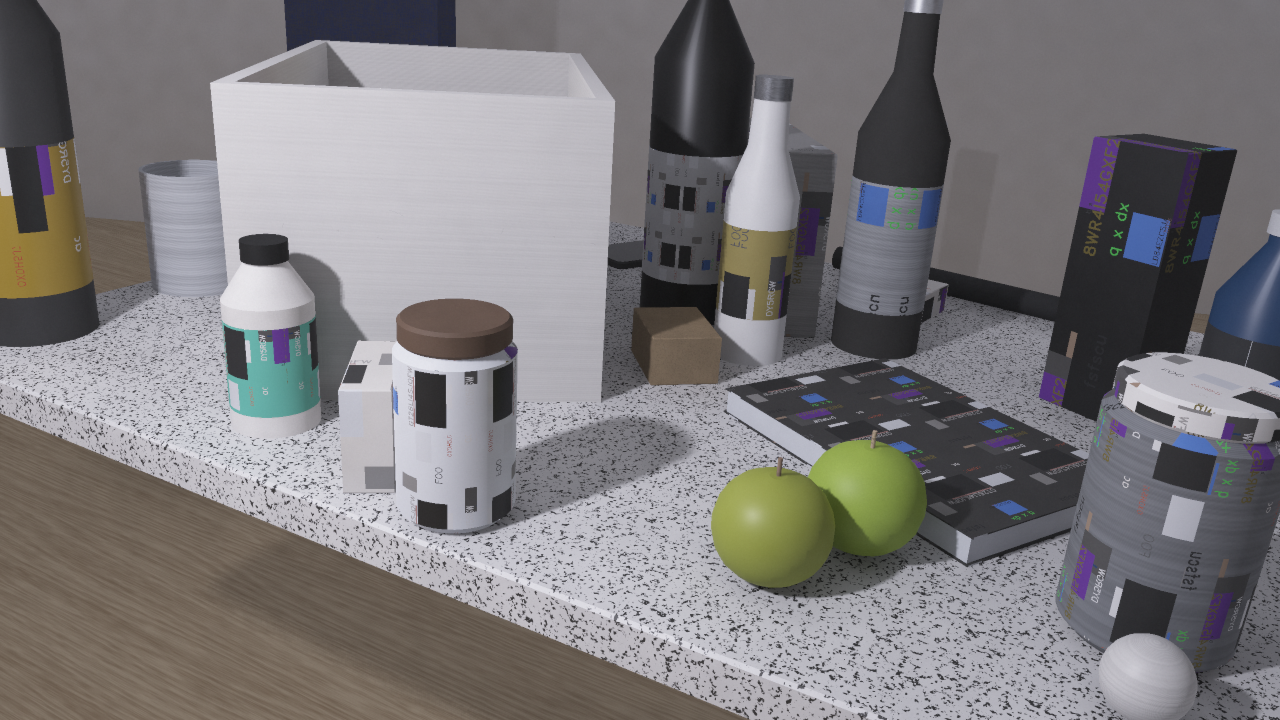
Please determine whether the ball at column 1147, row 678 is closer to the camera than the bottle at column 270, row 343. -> Yes.
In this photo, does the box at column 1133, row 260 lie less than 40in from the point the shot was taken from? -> Yes.
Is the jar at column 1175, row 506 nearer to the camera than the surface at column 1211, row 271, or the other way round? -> The jar at column 1175, row 506.
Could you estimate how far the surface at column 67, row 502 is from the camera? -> Approx. 77.9in.
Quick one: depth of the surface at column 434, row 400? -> Approx. 21.5in.
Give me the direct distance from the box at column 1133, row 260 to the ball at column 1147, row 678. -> Approx. 15.4in.
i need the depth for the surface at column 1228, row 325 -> Approx. 25.4in.
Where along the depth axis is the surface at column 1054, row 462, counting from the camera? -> Approx. 26.4in.
